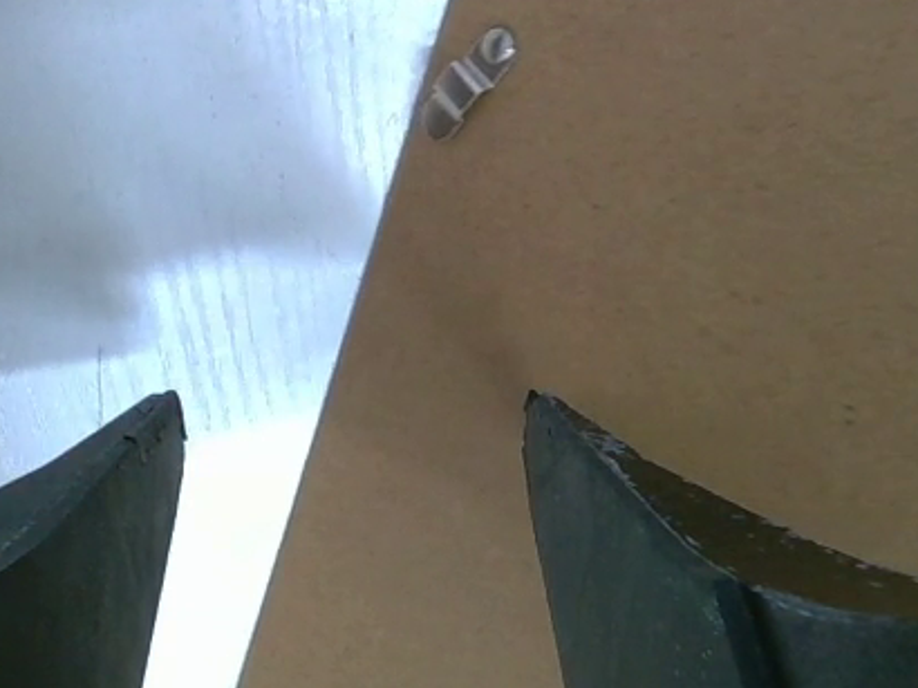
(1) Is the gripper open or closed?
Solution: Open
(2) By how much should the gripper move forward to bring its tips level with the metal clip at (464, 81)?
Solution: 34 millimetres
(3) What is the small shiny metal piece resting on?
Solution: The small shiny metal piece is on a flat brown surface, near its edge.
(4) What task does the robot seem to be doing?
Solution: Possibly picking up a small object
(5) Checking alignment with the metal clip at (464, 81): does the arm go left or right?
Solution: right
